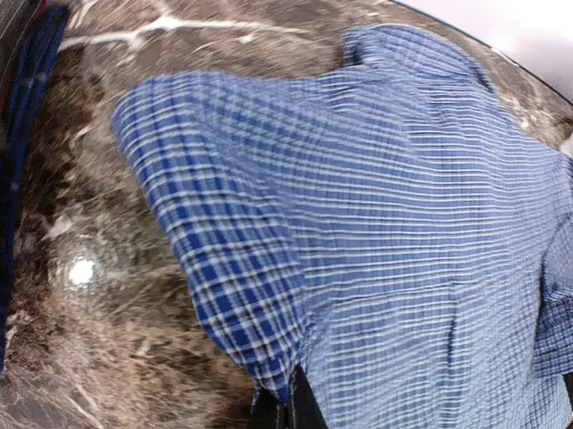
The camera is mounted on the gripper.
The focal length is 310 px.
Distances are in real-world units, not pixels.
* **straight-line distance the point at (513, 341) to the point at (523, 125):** 24.1 cm
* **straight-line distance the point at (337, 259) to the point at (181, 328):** 9.1 cm
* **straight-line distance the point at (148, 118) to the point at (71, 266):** 8.8 cm
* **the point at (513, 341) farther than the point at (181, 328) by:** 5.2 cm
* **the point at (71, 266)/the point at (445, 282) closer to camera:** the point at (71, 266)
